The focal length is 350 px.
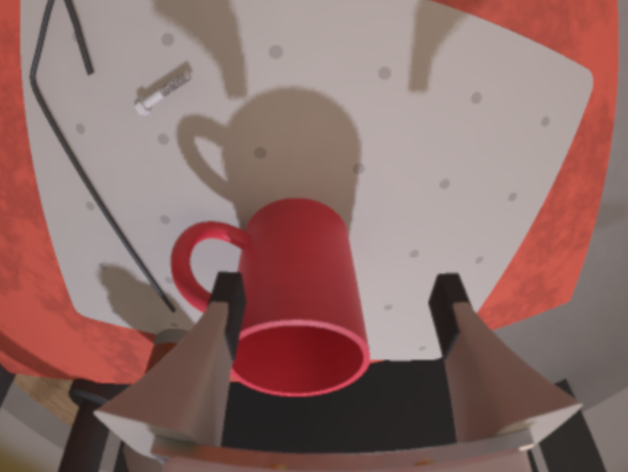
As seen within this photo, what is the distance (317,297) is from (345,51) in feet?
0.38

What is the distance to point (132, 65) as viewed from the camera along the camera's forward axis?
0.499ft

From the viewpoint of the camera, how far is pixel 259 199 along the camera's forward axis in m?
0.21

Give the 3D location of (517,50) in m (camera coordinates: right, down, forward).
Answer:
(0.116, -0.099, 0.154)

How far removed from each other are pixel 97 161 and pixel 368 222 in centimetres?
17.6

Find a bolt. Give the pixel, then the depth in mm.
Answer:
[159,94], 157 mm

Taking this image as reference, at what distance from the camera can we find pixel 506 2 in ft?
0.45

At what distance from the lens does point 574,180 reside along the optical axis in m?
0.21

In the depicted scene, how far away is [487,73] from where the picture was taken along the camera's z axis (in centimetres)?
16.3

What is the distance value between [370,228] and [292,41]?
0.405ft

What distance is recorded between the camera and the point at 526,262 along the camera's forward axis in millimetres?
256

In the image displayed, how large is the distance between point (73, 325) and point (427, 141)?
0.35 meters

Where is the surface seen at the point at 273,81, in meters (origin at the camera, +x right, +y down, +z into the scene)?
(-0.020, -0.077, 0.164)

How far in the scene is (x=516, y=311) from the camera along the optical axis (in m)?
0.30

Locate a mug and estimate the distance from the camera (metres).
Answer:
(288,290), 0.149 metres

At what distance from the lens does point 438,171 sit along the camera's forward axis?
200mm
